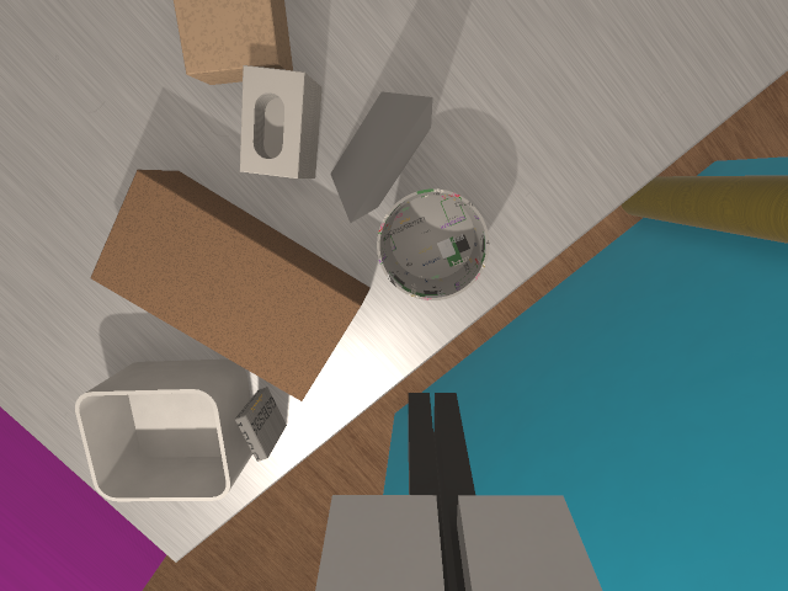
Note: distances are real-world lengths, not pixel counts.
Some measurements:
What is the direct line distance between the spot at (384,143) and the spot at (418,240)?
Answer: 12.6 cm.
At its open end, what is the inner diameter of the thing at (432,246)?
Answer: 7.8 cm.
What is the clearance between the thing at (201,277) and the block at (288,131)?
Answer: 3.8 cm.
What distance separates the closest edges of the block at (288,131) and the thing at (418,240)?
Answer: 6.9 cm.
